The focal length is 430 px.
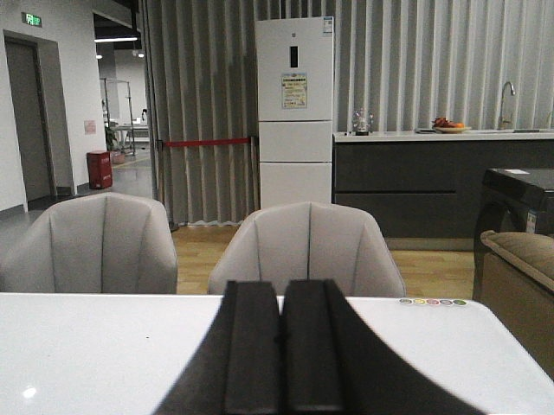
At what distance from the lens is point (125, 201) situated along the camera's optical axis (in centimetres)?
124.7

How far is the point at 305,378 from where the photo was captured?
0.08 metres

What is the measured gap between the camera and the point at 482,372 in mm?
683

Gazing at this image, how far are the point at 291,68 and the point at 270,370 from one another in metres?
3.02

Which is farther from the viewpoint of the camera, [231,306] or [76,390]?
[76,390]

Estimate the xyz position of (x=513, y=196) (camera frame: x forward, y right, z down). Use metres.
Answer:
(1.831, 1.020, -0.004)

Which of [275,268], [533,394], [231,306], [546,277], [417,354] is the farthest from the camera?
[546,277]

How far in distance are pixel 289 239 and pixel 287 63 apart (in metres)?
2.11

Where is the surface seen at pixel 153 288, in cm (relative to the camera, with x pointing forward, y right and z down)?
(114.6, -32.3, 24.4)

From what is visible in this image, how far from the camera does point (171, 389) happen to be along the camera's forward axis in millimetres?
76

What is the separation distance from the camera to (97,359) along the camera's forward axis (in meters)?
0.72

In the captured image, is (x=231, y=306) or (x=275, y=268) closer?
(x=231, y=306)

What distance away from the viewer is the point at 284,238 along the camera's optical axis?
110.7 cm

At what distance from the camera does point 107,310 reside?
887 mm

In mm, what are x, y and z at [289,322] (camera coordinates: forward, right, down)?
(96, 3, 28)

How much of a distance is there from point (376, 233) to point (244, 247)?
33.1 cm

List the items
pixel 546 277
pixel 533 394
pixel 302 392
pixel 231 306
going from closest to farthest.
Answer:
pixel 302 392
pixel 231 306
pixel 533 394
pixel 546 277

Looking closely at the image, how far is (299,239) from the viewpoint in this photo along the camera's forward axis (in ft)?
3.64

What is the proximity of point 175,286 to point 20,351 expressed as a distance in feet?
1.48

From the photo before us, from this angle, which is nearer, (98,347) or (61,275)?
(98,347)

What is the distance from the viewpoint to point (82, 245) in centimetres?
123.6

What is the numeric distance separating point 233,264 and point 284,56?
220.6 centimetres

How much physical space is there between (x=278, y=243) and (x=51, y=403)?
615 mm
